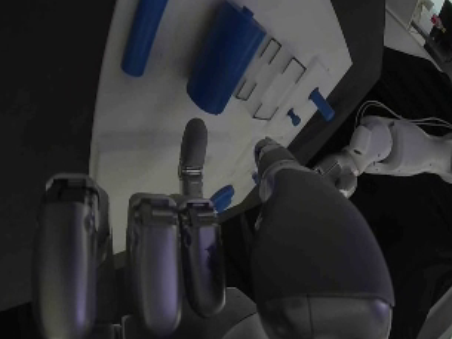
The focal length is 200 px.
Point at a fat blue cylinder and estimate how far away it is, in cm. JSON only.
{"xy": [234, 37], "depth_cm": 10.8}
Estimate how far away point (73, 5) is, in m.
0.068
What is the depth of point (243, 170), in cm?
35.7
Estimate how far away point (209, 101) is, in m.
0.131
